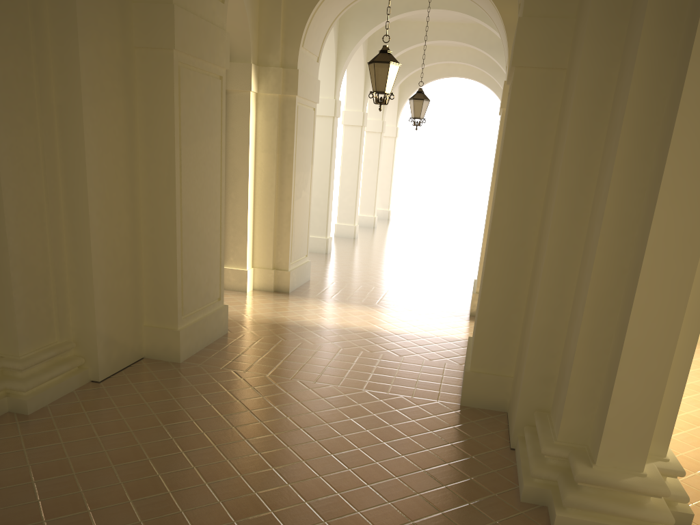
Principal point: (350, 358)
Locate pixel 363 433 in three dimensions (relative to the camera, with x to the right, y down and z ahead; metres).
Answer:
(0.13, 0.76, 6.02)

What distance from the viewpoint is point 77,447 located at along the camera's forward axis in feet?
17.4

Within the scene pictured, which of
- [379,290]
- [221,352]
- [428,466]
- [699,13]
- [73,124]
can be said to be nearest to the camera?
[699,13]

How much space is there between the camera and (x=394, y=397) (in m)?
7.00

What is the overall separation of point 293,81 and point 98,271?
5.95 metres

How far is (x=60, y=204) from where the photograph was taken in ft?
20.2

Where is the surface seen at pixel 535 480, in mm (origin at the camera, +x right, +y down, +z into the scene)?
(1561, 1028, 5035)

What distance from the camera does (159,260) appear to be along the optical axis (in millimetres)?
7235

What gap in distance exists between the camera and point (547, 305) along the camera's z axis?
5.46 metres

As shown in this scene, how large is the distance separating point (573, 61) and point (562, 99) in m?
0.46

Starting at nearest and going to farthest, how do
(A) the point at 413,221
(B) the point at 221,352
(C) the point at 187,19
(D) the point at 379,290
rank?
(C) the point at 187,19, (B) the point at 221,352, (D) the point at 379,290, (A) the point at 413,221

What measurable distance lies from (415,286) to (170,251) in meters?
7.09

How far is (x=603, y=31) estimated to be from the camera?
474 centimetres

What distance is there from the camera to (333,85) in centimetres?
1536

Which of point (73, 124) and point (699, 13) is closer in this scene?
point (699, 13)

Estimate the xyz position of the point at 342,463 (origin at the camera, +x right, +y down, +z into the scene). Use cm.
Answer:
(-6, 95, 541)

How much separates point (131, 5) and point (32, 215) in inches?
99.9

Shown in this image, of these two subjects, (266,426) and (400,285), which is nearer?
(266,426)

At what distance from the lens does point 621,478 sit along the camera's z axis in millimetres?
4530

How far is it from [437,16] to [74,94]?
47.1 ft

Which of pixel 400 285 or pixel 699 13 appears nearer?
pixel 699 13

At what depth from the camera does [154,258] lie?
7.24 metres

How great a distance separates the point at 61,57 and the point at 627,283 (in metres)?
5.51
